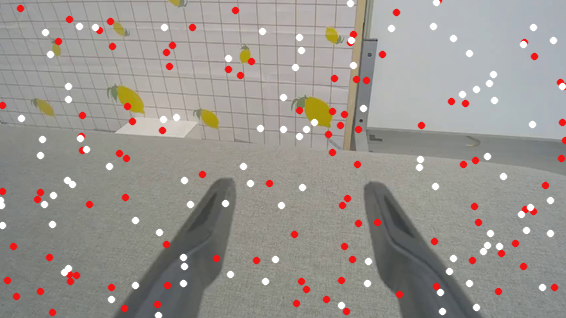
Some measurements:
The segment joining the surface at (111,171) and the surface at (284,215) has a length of 22.6 cm.
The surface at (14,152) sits 45.5 cm from the camera.
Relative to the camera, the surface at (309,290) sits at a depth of 25.6 cm.
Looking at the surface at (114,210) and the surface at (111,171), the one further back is the surface at (111,171).
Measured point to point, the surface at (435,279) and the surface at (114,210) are 33.8 cm apart.
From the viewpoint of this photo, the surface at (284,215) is 33.0 cm away.
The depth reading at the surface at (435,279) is 7.0 cm.
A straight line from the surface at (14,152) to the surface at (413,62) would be 99.9 cm long.
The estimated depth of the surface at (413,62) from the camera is 101.0 cm.
